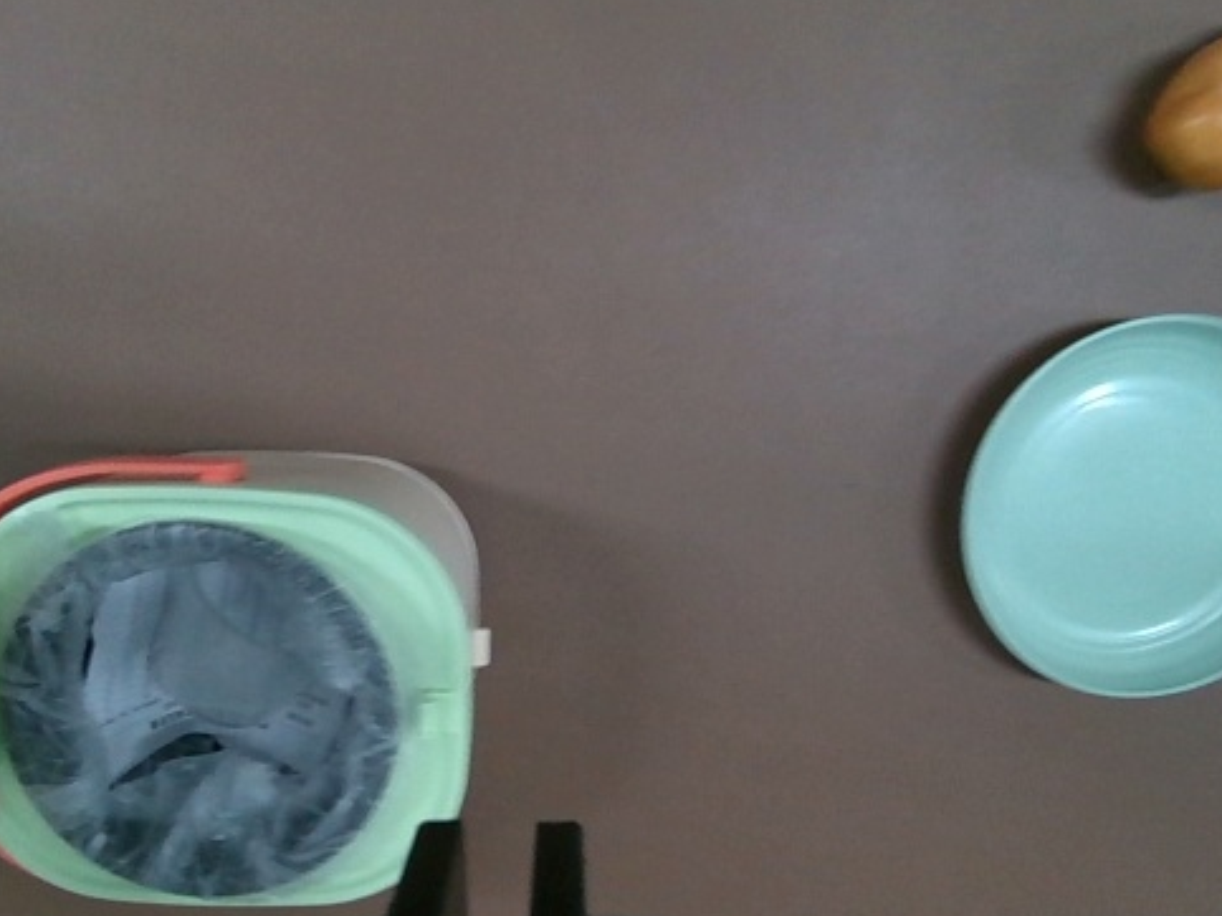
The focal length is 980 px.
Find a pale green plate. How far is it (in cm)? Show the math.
Location: (1157, 502)
Edge pixels: (1157, 317), (1157, 697)
Size in the image = 697 - 317 = 380 px
Real size ≈ 19.9 cm
Distance = focal length * real size / size in the image = 980 * 19.9 / 380 = 51.3 cm
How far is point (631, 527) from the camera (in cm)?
50.9
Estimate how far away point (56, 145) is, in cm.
46.7
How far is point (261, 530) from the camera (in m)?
0.33
